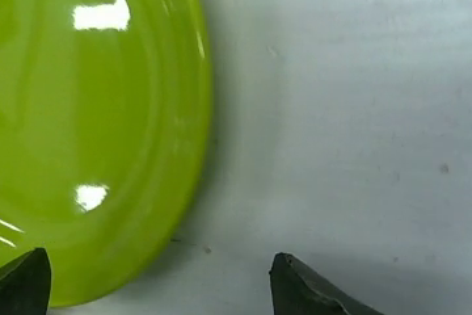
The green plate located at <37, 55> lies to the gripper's left.
